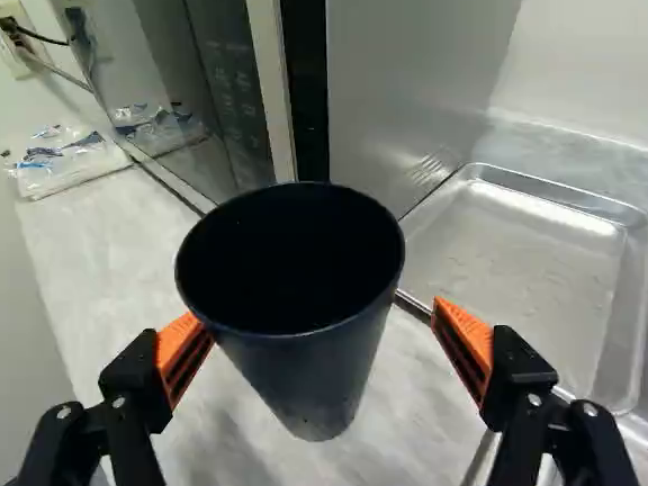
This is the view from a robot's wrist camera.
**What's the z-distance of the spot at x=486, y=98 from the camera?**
14.5in

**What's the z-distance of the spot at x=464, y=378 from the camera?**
5.5in

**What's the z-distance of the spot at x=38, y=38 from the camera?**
16.8in

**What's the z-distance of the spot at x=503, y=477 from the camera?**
3.1in

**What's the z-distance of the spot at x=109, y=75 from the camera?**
13.1in

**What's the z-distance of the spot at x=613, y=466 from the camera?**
3.1in

